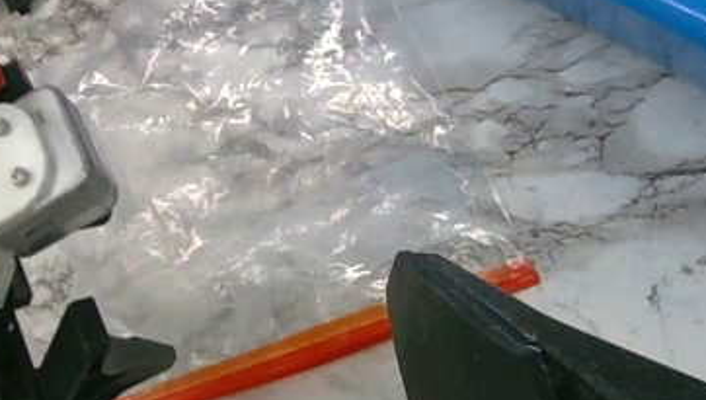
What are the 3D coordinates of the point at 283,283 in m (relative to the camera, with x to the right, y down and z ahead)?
(-0.039, 0.046, 0.466)

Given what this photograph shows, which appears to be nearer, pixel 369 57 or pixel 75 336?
pixel 75 336

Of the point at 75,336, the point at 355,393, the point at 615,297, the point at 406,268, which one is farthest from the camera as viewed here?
the point at 355,393

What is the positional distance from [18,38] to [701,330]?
1.697 ft

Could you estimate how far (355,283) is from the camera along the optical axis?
1.474 feet

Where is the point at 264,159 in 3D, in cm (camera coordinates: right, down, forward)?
(-5.4, -2.4, 50.1)

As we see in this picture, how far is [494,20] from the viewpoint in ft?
1.552

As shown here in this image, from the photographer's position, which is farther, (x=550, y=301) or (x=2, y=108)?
(x=550, y=301)

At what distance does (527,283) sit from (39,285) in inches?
12.24

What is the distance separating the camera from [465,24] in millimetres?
479

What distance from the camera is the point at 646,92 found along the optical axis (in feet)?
1.399

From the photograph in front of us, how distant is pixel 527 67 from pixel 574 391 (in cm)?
37.7

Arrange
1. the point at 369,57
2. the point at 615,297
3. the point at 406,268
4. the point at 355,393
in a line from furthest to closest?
1. the point at 369,57
2. the point at 355,393
3. the point at 615,297
4. the point at 406,268

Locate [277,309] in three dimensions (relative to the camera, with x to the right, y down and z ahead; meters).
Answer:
(-0.042, 0.059, 0.462)

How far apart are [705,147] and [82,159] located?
0.283m

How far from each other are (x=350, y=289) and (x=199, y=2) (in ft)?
0.789

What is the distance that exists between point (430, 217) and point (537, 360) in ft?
1.135

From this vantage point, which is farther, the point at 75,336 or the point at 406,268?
the point at 75,336

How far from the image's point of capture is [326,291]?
45.4 centimetres

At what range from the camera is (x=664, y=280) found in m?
0.394

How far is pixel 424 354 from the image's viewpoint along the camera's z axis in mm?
137

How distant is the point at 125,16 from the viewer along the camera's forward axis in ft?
1.955

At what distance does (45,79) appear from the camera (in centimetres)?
61.0
